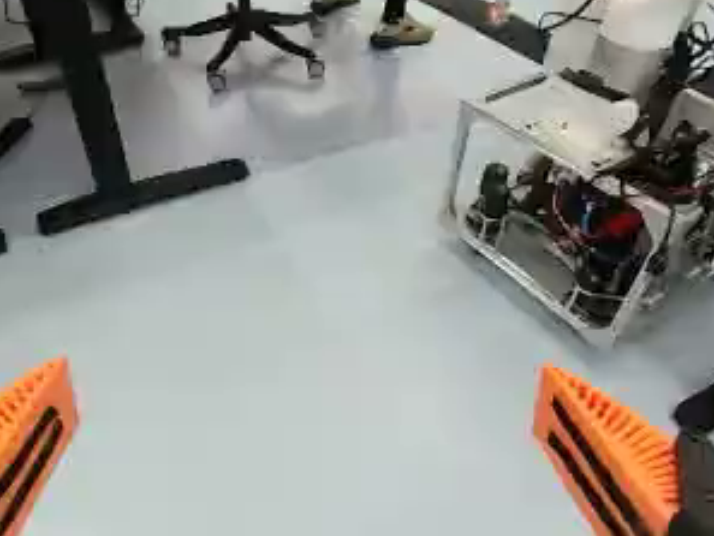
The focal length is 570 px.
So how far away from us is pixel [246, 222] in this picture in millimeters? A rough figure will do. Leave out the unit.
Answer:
1527
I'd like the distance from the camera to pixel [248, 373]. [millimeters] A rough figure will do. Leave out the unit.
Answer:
1185
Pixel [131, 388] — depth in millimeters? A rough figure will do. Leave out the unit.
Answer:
1137
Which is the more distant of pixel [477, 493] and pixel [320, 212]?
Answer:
pixel [320, 212]
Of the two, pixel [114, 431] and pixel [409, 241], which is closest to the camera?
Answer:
pixel [114, 431]
